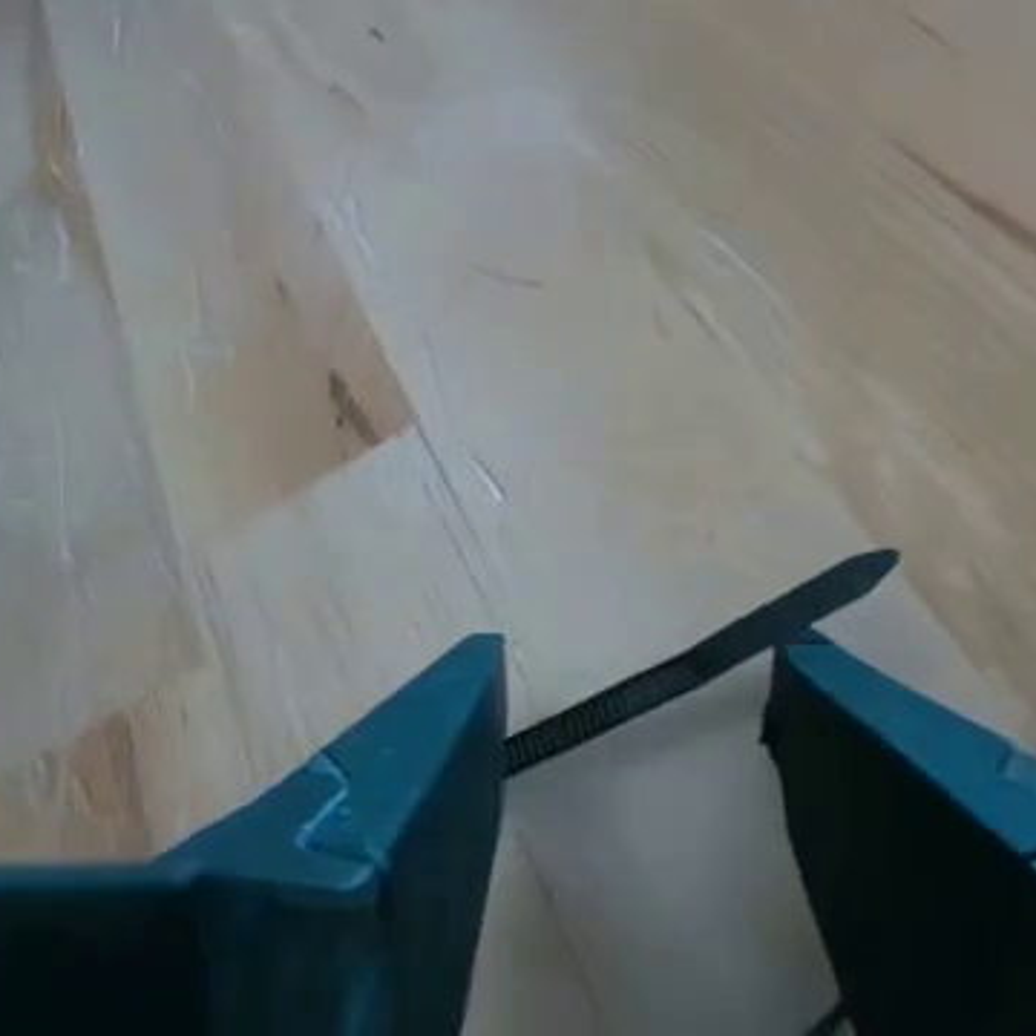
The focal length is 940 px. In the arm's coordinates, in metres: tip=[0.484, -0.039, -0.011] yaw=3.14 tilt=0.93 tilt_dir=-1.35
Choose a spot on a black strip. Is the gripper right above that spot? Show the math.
Black strip: at (841, 585)
Spot straight below the gripper: (651, 676)
Offset right in the image ≈ 0.023 m
Offset up in the image ≈ 0.008 m
Image right, in the arm's axes = (cos(yaw), sin(yaw)) = (cos(3.14), sin(3.14)) = (-1.000, 0.002)
Image up, in the arm's axes = (-sin(yaw), cos(yaw)) = (-0.002, -1.000)
Move = offset right × image right + offset up × image up = 0.023 × (-1.000, 0.002) + 0.008 × (-0.002, -1.000) = (-0.023, -0.008) m
New position = tip + move = (0.484, -0.039) + (-0.023, -0.008) = (0.461, -0.047) m
Distance to move = √((-0.023)² + (-0.008)²) = 0.024 m
Lined up (within 0.02 m)? 0.024 ≥ 0.02, so no
